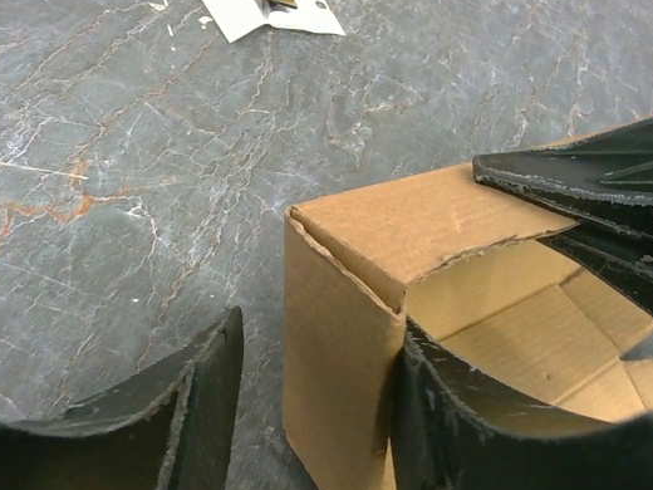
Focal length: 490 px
the depth at the spot at (x=87, y=53) (mm)? Reply in plain English. Answer: That's 230 mm.
Quick one: depth of the spot at (x=296, y=324) (mm)? Reply in plain English. Answer: 143 mm or so.
Estimate how far from the lens the spot at (x=57, y=197) is. Use mm. Reply in plain English. Answer: The spot at (x=57, y=197) sits about 192 mm away.
Give me the depth of the spot at (x=539, y=366). Use mm. Reply in plain English. Answer: The depth is 236 mm.
Find the distance between the spot at (x=152, y=157) and the camera. Use mm. Reply in plain English. Answer: Roughly 216 mm.
For my depth test, please say which of the spot at (x=392, y=421) and the spot at (x=132, y=366) is the farther object. Reply in plain English. Answer: The spot at (x=132, y=366) is deeper.
